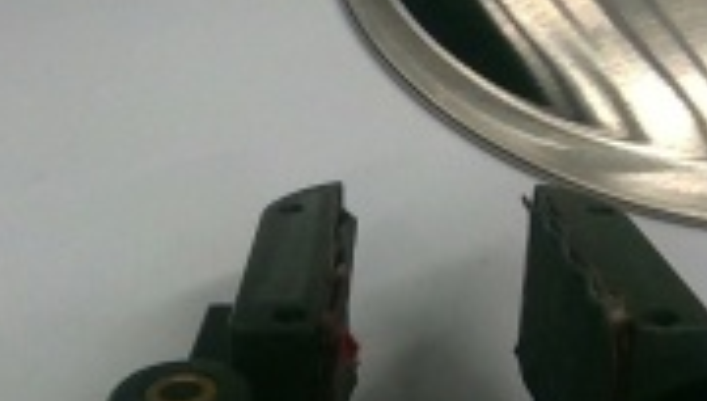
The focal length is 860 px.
* **distance from camera to pixel <190, 343>:** 12.2 cm
* **measured depth of pixel <583, 25>:** 14.9 cm
* **pixel <481, 190> depth value:** 13.7 cm
